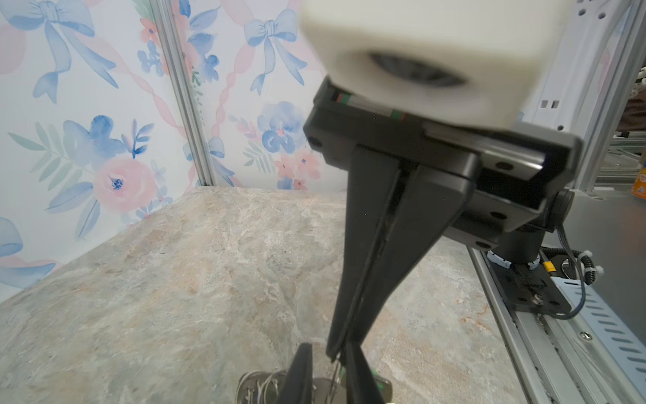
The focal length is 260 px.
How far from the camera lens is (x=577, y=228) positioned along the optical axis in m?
0.454

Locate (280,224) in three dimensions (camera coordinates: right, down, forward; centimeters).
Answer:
(-9.1, 4.5, 55.1)

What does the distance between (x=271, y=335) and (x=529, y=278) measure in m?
0.354

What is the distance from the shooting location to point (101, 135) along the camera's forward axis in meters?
0.562

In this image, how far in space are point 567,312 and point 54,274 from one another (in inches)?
30.82

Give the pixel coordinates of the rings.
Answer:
[257,390]

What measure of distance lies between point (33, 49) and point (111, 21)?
0.569ft

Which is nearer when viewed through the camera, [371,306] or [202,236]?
[371,306]

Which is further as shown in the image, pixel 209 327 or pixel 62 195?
pixel 62 195

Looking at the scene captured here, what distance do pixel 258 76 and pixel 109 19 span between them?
32.0 cm

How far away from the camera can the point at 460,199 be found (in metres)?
0.087

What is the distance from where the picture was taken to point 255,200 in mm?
664

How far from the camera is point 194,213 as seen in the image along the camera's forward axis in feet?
2.051

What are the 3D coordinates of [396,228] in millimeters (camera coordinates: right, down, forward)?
(27, 10, 94)

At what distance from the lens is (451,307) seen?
329 mm

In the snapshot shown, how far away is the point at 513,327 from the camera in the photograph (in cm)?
30.0

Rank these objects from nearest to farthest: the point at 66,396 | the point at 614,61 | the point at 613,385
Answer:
the point at 613,385
the point at 66,396
the point at 614,61

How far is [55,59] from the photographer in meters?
0.486
